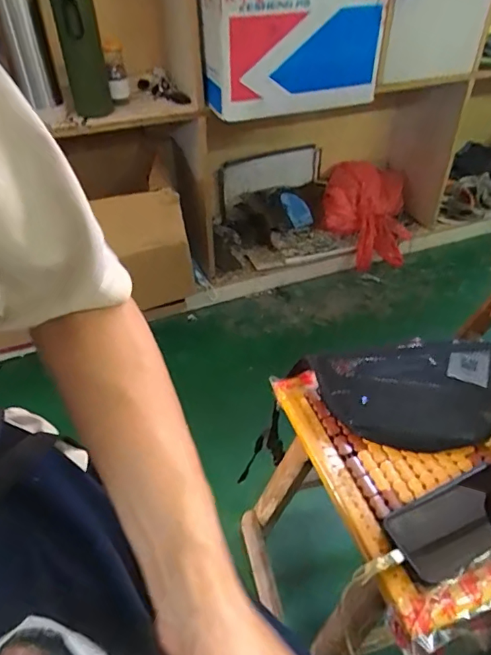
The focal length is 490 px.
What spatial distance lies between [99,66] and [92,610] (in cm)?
106.1

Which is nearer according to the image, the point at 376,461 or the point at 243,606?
the point at 243,606

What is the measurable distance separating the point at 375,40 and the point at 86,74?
2.068 ft

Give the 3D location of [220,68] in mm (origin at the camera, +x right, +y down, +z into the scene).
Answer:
(-52, -545, 1028)

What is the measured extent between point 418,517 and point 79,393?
0.603 m

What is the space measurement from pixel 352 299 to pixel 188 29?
2.934ft

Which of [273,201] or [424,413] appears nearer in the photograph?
[424,413]

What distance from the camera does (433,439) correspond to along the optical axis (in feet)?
1.982

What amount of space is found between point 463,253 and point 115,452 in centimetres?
156.4

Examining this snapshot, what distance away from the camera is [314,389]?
714 millimetres

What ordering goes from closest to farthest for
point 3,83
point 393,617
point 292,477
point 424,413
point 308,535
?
point 3,83
point 393,617
point 424,413
point 292,477
point 308,535

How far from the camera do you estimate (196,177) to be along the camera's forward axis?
1360 mm

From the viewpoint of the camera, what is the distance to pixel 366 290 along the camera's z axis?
158.3cm

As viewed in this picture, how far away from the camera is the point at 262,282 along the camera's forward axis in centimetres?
155.2

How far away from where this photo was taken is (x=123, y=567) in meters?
0.388

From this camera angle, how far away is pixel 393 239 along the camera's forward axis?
1.558 metres

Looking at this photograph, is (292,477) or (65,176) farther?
(292,477)

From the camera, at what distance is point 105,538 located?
0.396 meters

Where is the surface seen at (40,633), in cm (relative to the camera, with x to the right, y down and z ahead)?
(-13.1, 19.6, 32.2)

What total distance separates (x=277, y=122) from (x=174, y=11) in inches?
18.52

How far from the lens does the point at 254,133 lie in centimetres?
151.9

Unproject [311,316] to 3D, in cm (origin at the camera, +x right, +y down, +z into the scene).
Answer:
(20.1, -3.4, 148.5)

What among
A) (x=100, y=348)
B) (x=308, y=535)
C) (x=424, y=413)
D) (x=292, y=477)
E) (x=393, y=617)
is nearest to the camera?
(x=100, y=348)
